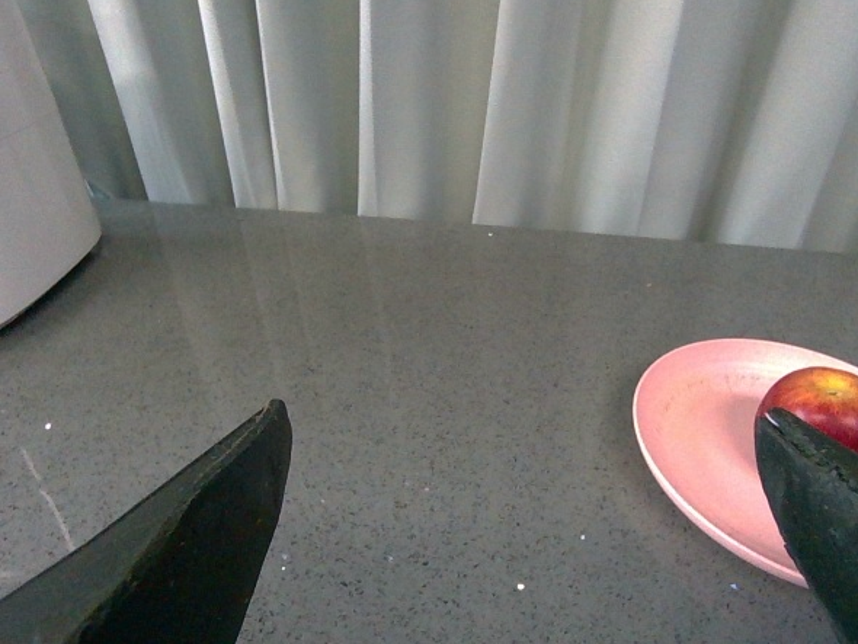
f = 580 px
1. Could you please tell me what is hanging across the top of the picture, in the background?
It is a light grey curtain.
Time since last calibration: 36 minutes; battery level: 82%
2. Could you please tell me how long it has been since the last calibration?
It has been 36 minutes since the last calibration.
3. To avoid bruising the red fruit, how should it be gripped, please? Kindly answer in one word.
Gently
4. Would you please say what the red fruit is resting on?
The red fruit is resting on a pink plate.
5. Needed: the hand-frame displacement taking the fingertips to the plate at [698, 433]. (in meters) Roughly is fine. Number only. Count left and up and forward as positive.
-0.16, -0.23, 0.24
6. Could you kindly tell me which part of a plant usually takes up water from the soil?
The roots
